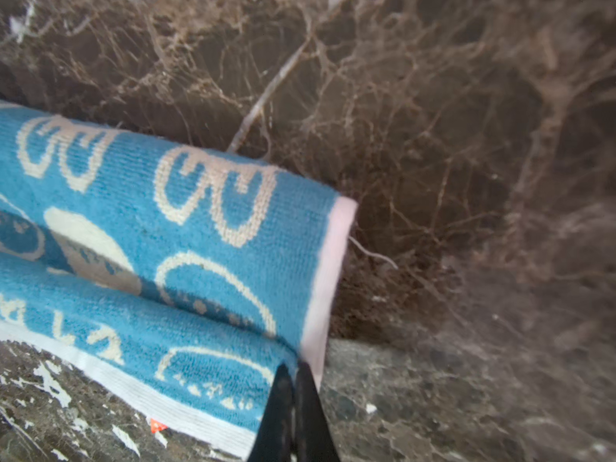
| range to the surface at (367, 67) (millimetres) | 77 |
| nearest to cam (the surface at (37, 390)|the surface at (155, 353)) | surface at (155, 353) |
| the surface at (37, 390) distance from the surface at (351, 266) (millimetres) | 273 |
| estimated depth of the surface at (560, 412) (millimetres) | 93 |
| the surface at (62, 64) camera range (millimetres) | 102 |
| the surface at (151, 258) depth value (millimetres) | 93 |
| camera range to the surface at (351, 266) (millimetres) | 97 |
